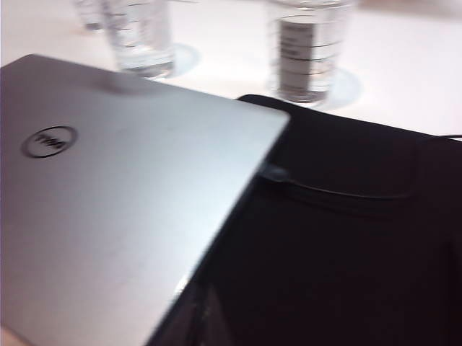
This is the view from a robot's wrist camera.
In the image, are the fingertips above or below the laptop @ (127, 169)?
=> The fingertips appear below the laptop @ (127, 169) in the image.
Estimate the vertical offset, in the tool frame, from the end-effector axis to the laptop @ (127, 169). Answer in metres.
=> The gripper should go 0.038 metres down.
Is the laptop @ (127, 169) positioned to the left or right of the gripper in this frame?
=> Looks like left.
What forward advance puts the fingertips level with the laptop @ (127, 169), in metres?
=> Around 0.135 metres forward.
